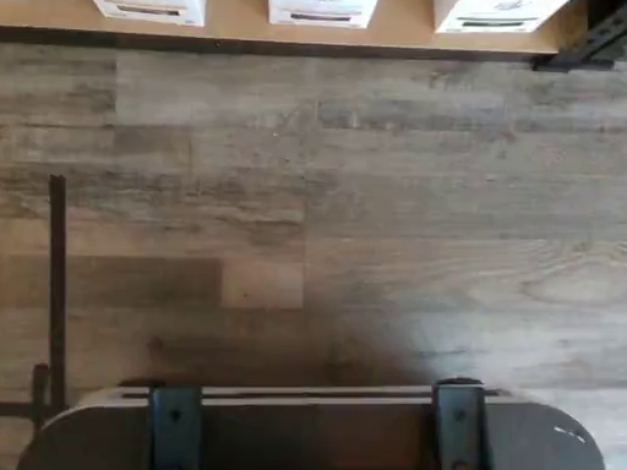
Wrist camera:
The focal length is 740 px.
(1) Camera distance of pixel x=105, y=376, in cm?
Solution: Close to 94.3 centimeters.
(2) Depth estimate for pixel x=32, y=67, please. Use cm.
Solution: Approximately 95.5 centimeters.
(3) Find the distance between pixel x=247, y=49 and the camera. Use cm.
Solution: That's 94.8 centimeters.
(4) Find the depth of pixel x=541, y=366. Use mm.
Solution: I'd say 980 millimeters.
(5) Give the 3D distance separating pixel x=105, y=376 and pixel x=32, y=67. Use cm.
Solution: Roughly 40.7 centimeters.
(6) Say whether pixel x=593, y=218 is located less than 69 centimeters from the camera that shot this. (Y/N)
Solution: N.
